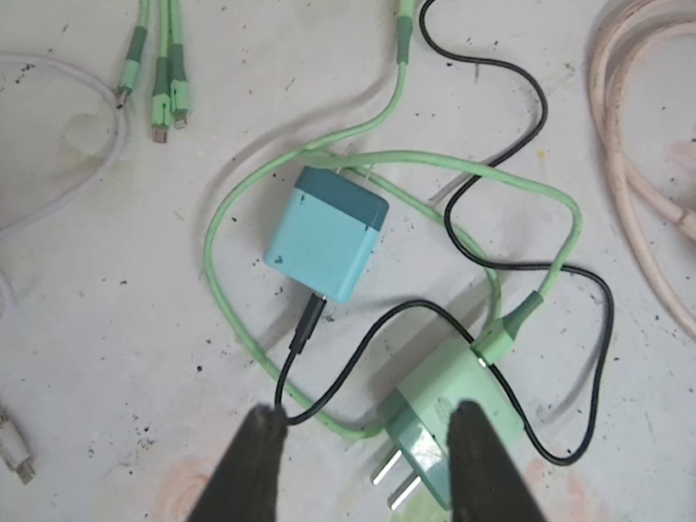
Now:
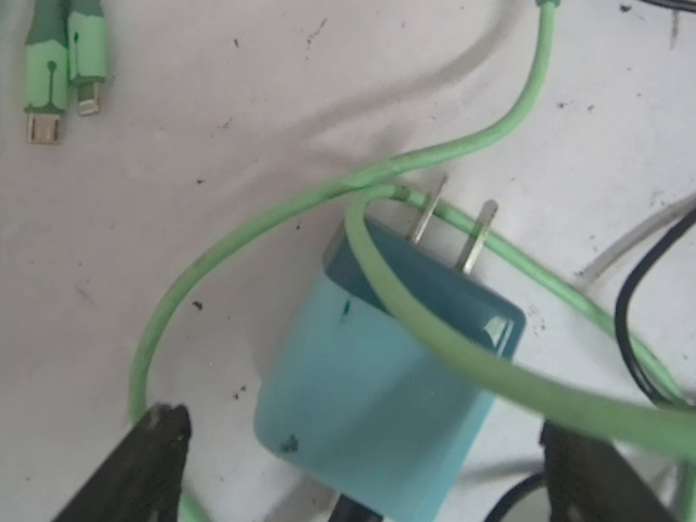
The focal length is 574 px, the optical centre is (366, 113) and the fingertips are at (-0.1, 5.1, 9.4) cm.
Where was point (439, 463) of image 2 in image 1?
[350, 266]
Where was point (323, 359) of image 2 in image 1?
[293, 221]
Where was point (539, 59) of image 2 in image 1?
[398, 87]
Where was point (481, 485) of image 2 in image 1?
[377, 307]
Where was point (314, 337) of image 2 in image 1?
[289, 213]
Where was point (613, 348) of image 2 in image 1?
[444, 233]
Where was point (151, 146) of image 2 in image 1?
[210, 142]
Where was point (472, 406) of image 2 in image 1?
[365, 236]
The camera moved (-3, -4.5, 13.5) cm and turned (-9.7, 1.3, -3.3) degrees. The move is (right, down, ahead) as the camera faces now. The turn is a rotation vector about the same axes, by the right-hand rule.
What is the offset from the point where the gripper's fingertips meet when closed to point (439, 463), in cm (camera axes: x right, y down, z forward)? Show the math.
In image 1: (350, 266)
Lens distortion: small
With the camera's turn undone = (350, 266) rotated by (9.7, -1.3, 3.3) degrees = (332, 164)
Parallax in y = 164 − 463 = -299 px
Pixels from centre = 164 − 113 = 51 px
Depth = (focal length × move down − pixels from centre × move ahead) / parallax = (574 × (-4.5) − 51 × 13.5) / (-299) = (-2583 − 688.5) / (-299) = -3271.5 / (-299) = 10.9 cm
Right of the camera ≈ 1.4 cm
Down from the camera ≈ 6.2 cm
From the fingertips = (right, down, depth) − fingertips = (1.4, 6.2, 10.9) − (-0.1, 5.1, 9.4) = (1.5, 1.1, 1.5) cm
Would the fingertips close on that exact spot? maybe
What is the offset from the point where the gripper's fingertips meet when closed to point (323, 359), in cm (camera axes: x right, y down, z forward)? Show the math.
In image 1: (293, 221)
Lens distortion: small
With the camera's turn undone = (293, 221) rotated by (9.7, -1.3, 3.3) degrees = (278, 118)
Parallax in y = 118 − 359 = -241 px
Pixels from centre = 118 − 113 = 5 px
Depth = (focal length × move down − pixels from centre × move ahead) / parallax = (574 × (-4.5) − 5 × 13.5) / (-241) = (-2583 − 67.5) / (-241) = -2650.5 / (-241) = 11.0 cm
Right of the camera ≈ -0.8 cm
Down from the camera ≈ 4.4 cm
From the fingertips = (right, down, depth) − fingertips = (-0.8, 4.4, 11.0) − (-0.1, 5.1, 9.4) = (-0.7, -0.7, 1.6) cm
Would the fingertips close on that exact spot? no
